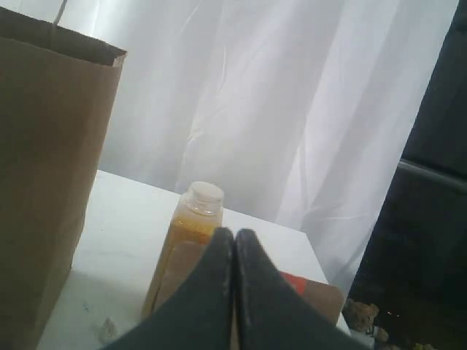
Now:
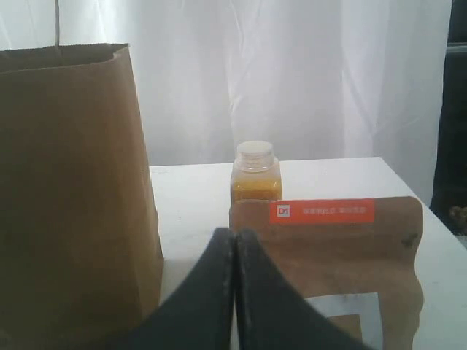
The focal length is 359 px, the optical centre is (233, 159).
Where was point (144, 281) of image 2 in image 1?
[50, 289]
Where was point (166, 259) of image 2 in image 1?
[72, 269]
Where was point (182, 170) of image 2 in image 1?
[119, 182]
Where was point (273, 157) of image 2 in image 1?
[220, 205]
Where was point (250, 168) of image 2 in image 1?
[196, 208]
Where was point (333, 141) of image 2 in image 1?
[269, 205]
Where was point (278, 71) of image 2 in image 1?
[244, 124]
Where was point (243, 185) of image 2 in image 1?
[184, 222]
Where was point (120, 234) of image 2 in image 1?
[49, 233]
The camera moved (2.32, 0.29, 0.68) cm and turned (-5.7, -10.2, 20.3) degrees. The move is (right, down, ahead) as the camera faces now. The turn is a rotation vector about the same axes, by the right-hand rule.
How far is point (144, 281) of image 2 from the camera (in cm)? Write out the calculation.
In image 1: (50, 289)
Lens distortion: small
With the camera's turn undone = (50, 289) rotated by (5.7, 10.2, -20.3) degrees = (172, 283)
Parallax in x = 172 - 144 = 28 px
Pixels from centre = 172 - 233 = -61 px
Depth = (focal length × move right - pixels from centre × move ahead) / parallax = (359 × 2.32 - (-61) × 0.68) / 28 = (832.88 - (-41.48)) / 28 = 874.36 / 28 = 31.2 cm
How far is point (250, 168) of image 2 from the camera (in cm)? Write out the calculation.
In image 1: (196, 208)
Lens distortion: small
With the camera's turn undone = (196, 208) rotated by (5.7, 10.2, -20.3) degrees = (272, 171)
Parallax in x = 272 - 250 = 22 px
Pixels from centre = 272 - 233 = 39 px
Depth = (focal length × move right - pixels from centre × move ahead) / parallax = (359 × 2.32 - 39 × 0.68) / 22 = (832.88 - 26.52) / 22 = 806.36 / 22 = 36.7 cm
